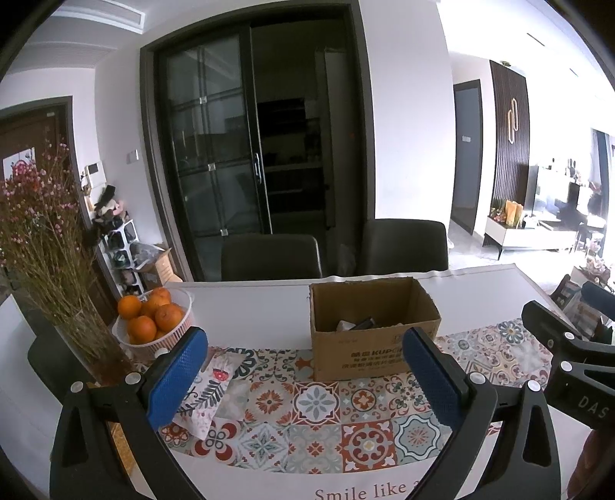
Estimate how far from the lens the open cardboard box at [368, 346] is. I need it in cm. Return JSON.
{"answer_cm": 38.4}

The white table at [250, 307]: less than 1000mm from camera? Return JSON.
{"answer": true}

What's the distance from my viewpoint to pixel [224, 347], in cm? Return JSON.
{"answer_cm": 54.8}

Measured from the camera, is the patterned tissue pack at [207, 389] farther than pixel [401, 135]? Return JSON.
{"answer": false}

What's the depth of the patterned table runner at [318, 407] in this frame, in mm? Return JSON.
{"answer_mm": 395}

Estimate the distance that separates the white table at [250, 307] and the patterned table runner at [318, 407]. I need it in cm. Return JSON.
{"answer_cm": 37.3}

